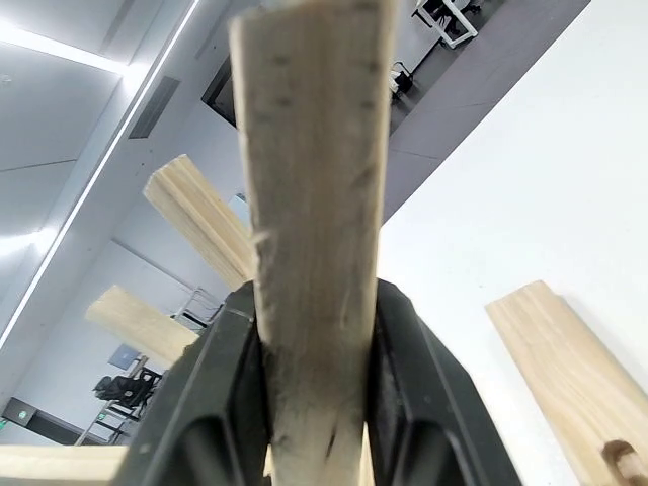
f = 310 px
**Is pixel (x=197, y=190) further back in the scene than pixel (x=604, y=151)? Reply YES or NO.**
NO

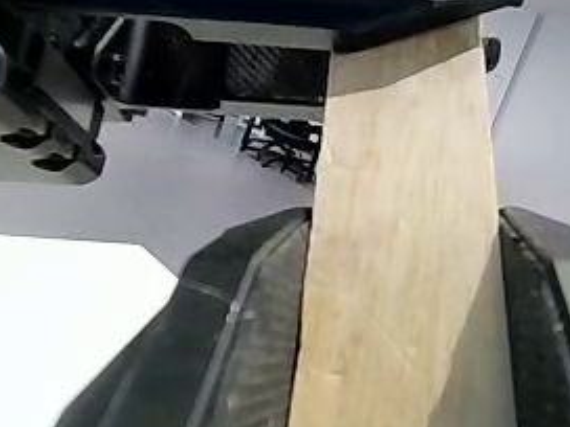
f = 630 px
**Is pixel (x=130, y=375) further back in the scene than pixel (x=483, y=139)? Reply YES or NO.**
NO

